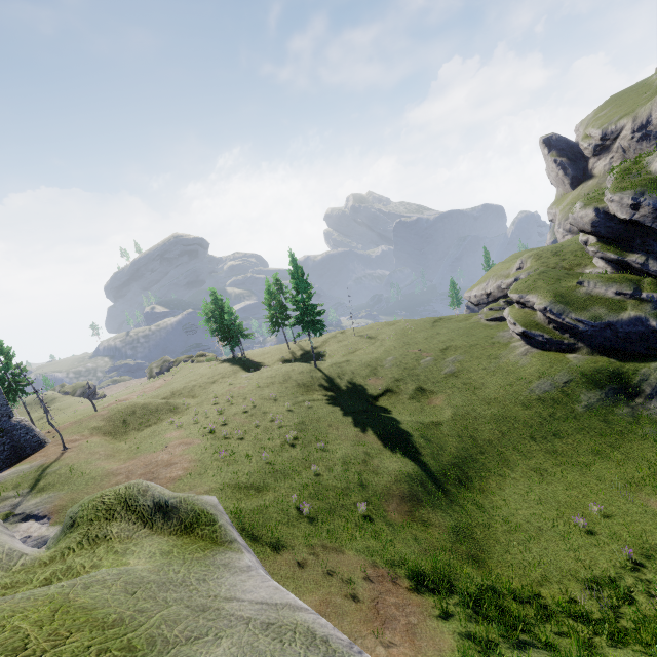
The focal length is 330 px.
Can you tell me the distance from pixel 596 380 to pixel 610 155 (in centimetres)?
4577

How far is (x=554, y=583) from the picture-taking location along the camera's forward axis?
15469 mm

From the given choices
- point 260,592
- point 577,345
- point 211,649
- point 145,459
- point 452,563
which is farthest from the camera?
point 577,345

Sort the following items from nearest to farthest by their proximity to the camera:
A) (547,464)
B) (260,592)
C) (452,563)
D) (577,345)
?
(260,592)
(452,563)
(547,464)
(577,345)

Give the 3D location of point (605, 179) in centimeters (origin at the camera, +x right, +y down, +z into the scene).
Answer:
(4377, -2363, 5197)

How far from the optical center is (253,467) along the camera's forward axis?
71.8 feet

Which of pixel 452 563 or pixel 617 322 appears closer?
pixel 452 563

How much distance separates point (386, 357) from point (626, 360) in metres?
23.0

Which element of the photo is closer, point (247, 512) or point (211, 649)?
point (211, 649)

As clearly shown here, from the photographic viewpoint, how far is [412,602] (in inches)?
525

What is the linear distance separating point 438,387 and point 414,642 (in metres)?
24.6

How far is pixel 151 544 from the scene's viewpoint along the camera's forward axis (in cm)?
315

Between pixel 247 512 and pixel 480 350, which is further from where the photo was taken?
pixel 480 350

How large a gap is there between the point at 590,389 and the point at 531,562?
52.2 ft

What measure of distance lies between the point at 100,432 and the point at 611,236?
51.9 metres

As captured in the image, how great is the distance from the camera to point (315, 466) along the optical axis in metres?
22.6

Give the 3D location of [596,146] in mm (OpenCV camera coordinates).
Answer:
(43362, -29433, 53062)

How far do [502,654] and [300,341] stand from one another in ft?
194

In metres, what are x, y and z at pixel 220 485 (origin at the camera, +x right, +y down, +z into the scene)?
(-6.32, 9.13, 19.16)

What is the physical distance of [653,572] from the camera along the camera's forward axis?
14.5 meters

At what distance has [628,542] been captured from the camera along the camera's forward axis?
1617 centimetres

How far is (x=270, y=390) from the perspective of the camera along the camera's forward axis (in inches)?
1463

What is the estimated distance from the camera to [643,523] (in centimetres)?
1698
